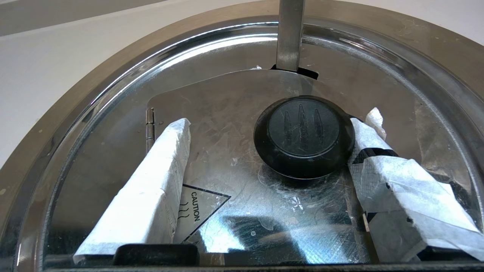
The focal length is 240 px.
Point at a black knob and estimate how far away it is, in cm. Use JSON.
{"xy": [303, 130], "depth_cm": 10.3}
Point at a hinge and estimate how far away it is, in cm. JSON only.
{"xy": [150, 112], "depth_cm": 15.2}
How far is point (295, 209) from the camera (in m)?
0.107
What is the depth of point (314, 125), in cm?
10.4
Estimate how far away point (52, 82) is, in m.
0.207
